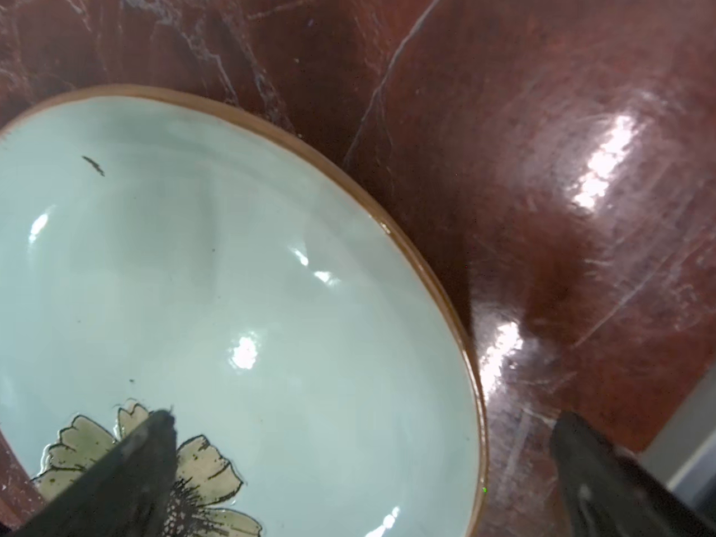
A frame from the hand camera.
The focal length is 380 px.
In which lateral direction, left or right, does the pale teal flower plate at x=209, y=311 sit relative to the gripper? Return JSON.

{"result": "left"}

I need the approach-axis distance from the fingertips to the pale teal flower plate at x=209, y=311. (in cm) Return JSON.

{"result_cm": 4.3}

